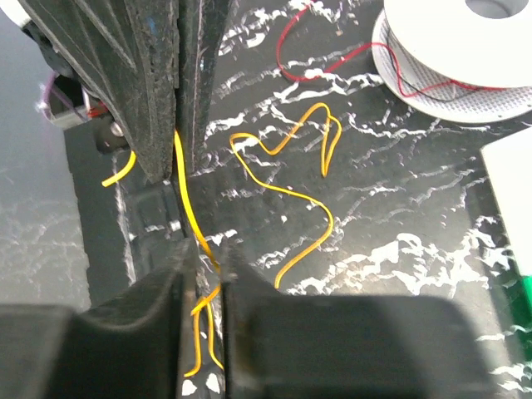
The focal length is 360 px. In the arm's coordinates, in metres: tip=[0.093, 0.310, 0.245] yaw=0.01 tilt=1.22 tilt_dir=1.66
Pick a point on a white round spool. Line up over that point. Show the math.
White round spool: pixel (490, 105)
Spot straight below the gripper: (261, 294)
Error right in the image ≈ 0.248 m
Error up in the image ≈ 0.182 m
Image right, in the arm's axes = (cos(yaw), sin(yaw)) = (cos(0.01), sin(0.01)) = (1.000, 0.010)
Image up, in the arm's axes = (-sin(yaw), cos(yaw)) = (-0.010, 1.000)
Move = error right × image right + error up × image up = 0.248 × (1.000, 0.010) + 0.182 × (-0.010, 1.000) = (0.246, 0.184) m
Goal = tip + move = (0.093, 0.310) + (0.246, 0.184) = (0.339, 0.494) m
Distance to move = √(0.246² + 0.184²) = 0.307 m
Lined up before moving (within 0.02 m)? 0.307 ≥ 0.02, so no
